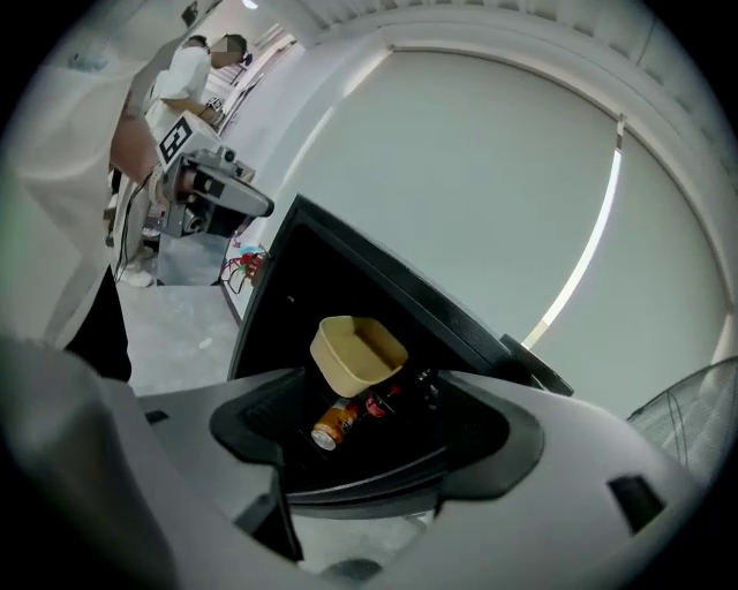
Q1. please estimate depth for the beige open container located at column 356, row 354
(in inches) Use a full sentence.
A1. The distance between the camera and the beige open container located at column 356, row 354 comes out to 11.3 inches.

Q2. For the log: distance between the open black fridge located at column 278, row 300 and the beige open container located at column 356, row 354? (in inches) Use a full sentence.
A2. The Euclidean distance from the open black fridge located at column 278, row 300 to the beige open container located at column 356, row 354 measures 6.9 inches.

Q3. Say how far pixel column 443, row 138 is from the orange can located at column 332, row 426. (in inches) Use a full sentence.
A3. Pixel column 443, row 138 and the orange can located at column 332, row 426 sit about 46.7 inches from each other.

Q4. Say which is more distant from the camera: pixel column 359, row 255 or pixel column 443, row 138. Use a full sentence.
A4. In this photo, of pixel column 359, row 255 and pixel column 443, row 138, the more distant one is pixel column 443, row 138.

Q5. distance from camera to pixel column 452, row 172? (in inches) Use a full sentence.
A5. The distance between the lens and pixel column 452, row 172 is 26.1 inches.

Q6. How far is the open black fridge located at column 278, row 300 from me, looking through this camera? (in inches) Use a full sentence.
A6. Along the camera's viewing axis, the open black fridge located at column 278, row 300 is 12.0 inches out.

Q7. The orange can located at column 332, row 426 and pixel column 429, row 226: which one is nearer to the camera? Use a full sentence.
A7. Between the orange can located at column 332, row 426 and pixel column 429, row 226, the one closer to the camera is the orange can located at column 332, row 426.

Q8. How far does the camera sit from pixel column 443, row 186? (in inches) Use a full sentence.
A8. Pixel column 443, row 186 appears at a camera distance of 27.0 inches.

